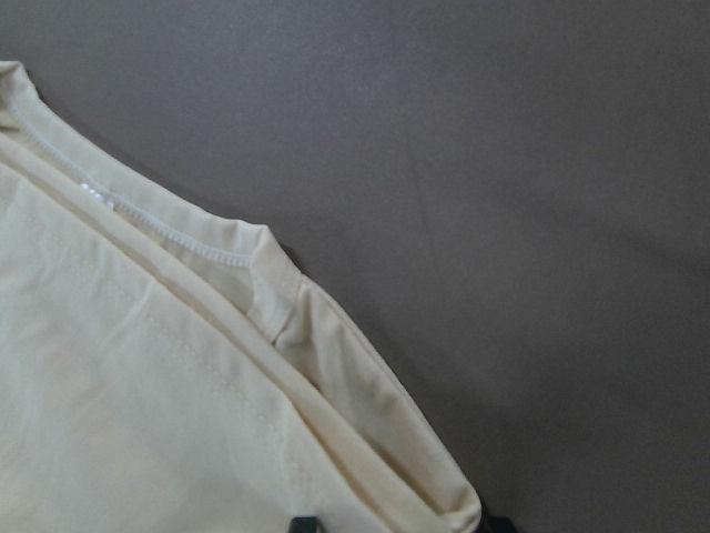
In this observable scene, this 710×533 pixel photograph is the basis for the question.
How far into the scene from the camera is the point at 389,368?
0.546ft

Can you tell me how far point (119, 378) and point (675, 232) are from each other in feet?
0.631

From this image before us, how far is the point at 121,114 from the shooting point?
207 mm

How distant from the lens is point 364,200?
17.3 centimetres

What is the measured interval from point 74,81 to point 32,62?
0.089 ft

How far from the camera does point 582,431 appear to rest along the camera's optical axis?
149 mm

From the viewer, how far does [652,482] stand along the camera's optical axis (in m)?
0.142

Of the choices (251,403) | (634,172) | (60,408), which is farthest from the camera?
(60,408)

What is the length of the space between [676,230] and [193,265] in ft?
0.521

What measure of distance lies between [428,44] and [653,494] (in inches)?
5.97

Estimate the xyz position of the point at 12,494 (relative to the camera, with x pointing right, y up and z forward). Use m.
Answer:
(-0.133, -0.089, 0.197)

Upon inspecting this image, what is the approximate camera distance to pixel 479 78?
0.540 ft

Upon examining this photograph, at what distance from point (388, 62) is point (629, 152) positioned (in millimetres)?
81

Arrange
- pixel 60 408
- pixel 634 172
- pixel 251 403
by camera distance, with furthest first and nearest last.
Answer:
pixel 60 408 → pixel 251 403 → pixel 634 172

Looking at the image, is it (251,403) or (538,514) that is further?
(251,403)

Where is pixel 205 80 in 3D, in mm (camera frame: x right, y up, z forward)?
(-58, 70, 196)

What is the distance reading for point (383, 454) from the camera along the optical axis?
0.160 m

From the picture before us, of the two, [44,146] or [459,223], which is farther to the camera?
[44,146]

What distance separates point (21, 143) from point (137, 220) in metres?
0.072

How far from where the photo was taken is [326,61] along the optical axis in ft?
0.595

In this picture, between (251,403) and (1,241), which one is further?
(1,241)

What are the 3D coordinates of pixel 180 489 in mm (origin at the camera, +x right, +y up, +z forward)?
(-62, -79, 180)

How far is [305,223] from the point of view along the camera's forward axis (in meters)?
0.179
